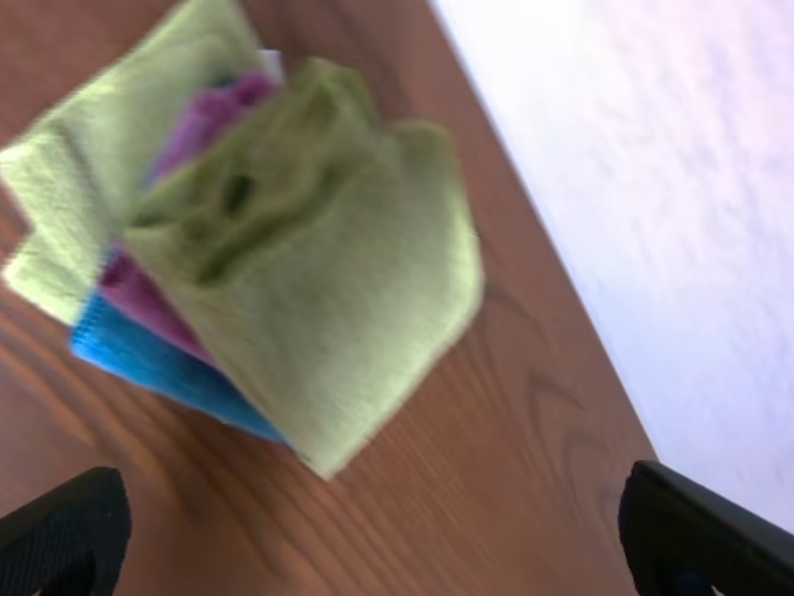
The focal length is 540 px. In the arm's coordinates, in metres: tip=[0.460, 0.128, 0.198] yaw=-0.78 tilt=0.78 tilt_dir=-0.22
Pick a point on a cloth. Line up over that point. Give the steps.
Cloth: pixel (303, 240)
Spot straight below the gripper: (119, 361)
Gap right in the image ≈ 0.055 m
Gap up in the image ≈ 0.047 m
Image right, in the arm's axes = (cos(yaw), sin(yaw)) = (cos(-0.78), sin(-0.78)) = (0.711, -0.703)
Image up, in the arm's axes = (-sin(yaw), cos(yaw)) = (0.703, 0.711)
Move = gap right × image right + gap up × image up = 0.055 × (0.711, -0.703) + 0.047 × (0.703, 0.711) = (0.072, -0.005) m
New position = tip + move = (0.460, 0.128) + (0.072, -0.005) = (0.532, 0.123) m
Length of the move = √(0.072² + (-0.005)²) = 0.072 m
Lined up before the move (within 0.02 m)? 0.072 ≥ 0.02, so no
